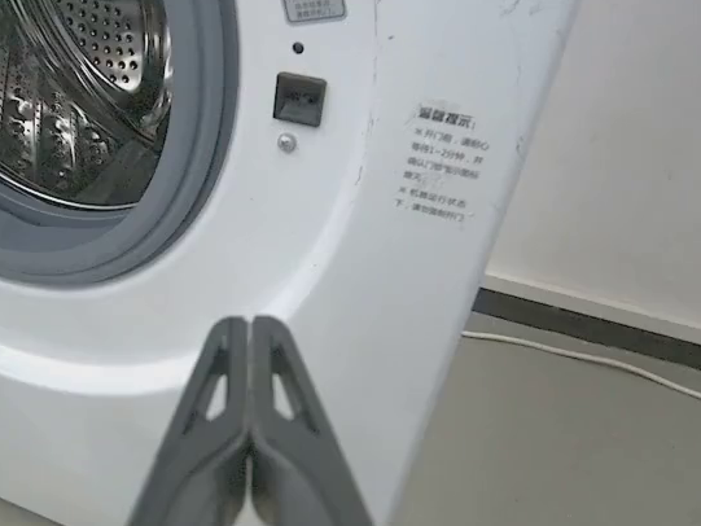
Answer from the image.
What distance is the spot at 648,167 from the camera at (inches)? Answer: Its depth is about 31.5 inches.
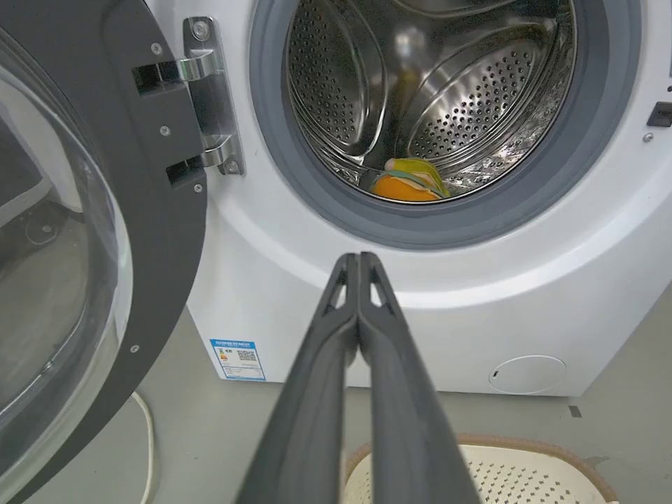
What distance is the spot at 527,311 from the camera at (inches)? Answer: Its depth is about 16.4 inches.
